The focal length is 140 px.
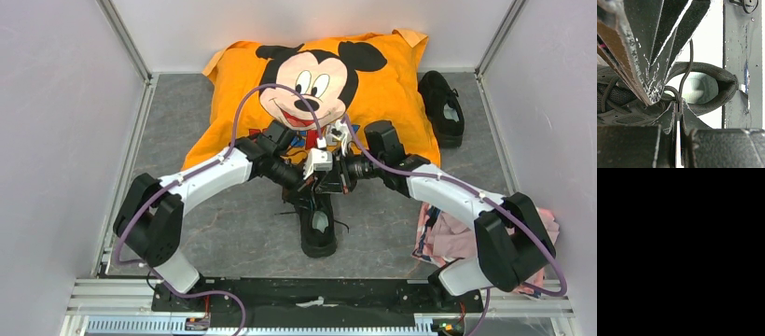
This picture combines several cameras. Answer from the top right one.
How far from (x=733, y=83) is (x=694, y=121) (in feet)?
0.322

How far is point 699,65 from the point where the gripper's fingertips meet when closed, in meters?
0.055

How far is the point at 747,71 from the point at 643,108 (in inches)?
10.73

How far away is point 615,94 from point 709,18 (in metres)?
0.247

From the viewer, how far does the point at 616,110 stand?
0.441 feet

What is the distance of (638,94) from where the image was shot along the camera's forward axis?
9.3 centimetres

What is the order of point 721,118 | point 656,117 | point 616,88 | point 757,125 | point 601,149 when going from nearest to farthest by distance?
point 601,149
point 616,88
point 656,117
point 721,118
point 757,125

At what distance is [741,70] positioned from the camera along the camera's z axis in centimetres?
31.6

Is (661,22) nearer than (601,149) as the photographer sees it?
No

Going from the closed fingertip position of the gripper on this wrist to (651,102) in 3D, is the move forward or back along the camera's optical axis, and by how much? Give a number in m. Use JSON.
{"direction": "back", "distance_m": 0.054}

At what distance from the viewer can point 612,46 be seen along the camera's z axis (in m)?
0.051

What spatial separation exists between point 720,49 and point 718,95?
0.162m

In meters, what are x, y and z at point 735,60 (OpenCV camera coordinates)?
(0.123, -0.054, 0.311)

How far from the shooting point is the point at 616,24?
1.47 inches

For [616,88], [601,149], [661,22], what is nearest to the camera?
[601,149]

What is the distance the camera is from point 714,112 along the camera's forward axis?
0.952 ft

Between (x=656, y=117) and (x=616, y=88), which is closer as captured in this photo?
(x=616, y=88)

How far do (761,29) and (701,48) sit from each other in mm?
181

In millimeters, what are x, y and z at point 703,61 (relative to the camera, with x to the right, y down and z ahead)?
(46, -47, 281)

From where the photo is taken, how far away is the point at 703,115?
11.00 inches

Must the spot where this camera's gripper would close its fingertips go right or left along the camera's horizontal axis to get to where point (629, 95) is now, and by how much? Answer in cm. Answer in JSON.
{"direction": "left", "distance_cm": 4.8}

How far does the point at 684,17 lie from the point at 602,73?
10.5 centimetres

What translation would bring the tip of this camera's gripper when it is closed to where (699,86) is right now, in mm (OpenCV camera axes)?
(31, -15, 66)

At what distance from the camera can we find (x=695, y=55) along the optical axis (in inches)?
10.81

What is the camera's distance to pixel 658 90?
9.7cm

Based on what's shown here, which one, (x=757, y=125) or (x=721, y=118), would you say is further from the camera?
(x=757, y=125)

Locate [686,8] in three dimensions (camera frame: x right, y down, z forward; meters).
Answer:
(0.003, -0.035, 0.064)
